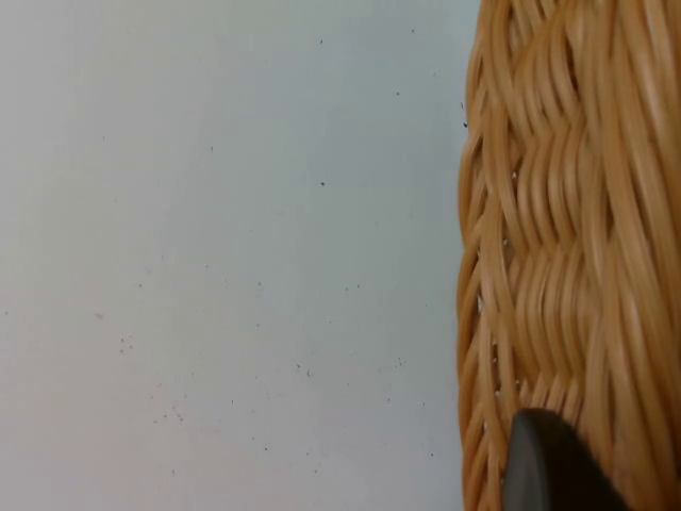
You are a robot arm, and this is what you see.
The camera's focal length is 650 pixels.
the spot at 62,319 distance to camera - 24.1 centimeters.
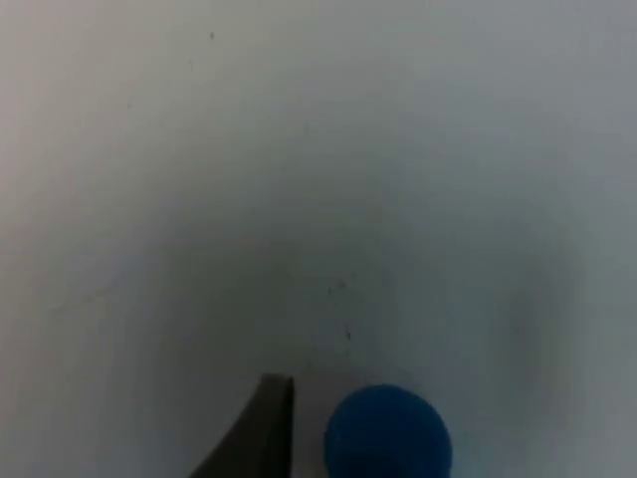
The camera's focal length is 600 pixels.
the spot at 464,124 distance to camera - 25.7 centimeters.
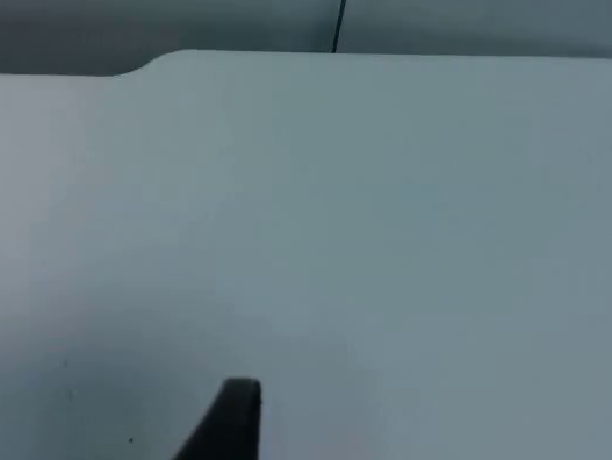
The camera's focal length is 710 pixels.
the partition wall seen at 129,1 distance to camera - 55.6 centimeters.
